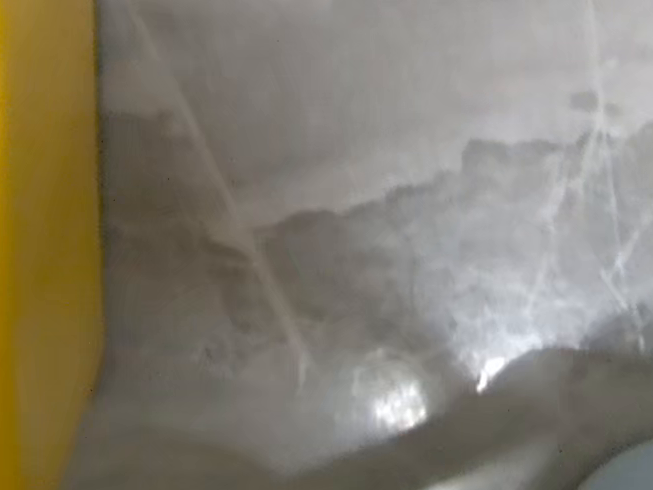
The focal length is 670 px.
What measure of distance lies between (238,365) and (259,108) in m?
0.03

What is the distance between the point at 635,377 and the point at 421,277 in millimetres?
46

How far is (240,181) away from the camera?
0.304 ft

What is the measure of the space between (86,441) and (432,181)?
57mm

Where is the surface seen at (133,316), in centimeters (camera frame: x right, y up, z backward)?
(-2.4, -0.8, -9.5)

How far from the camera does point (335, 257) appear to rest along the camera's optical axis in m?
0.10

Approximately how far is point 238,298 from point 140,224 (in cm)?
1.6

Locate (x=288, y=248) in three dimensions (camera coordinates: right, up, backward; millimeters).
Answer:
(-4, 0, -96)

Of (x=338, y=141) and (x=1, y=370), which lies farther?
(x=338, y=141)

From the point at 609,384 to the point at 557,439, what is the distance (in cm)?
1.3

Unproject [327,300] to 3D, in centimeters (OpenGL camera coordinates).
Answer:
(0.1, -0.7, -9.9)

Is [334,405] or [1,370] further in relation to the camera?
[334,405]

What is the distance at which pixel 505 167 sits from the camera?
99 mm

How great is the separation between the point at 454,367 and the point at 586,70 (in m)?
0.05

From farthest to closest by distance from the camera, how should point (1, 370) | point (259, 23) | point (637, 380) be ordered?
point (637, 380), point (259, 23), point (1, 370)

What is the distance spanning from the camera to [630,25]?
0.10 metres

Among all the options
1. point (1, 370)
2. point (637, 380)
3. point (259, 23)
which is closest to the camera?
point (1, 370)

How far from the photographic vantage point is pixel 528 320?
10.6 centimetres

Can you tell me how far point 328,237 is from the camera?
0.318 feet

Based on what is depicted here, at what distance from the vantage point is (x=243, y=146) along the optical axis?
9.2 cm

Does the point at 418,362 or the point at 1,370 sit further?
the point at 418,362

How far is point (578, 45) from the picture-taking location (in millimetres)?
96

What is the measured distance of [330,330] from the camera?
0.329ft
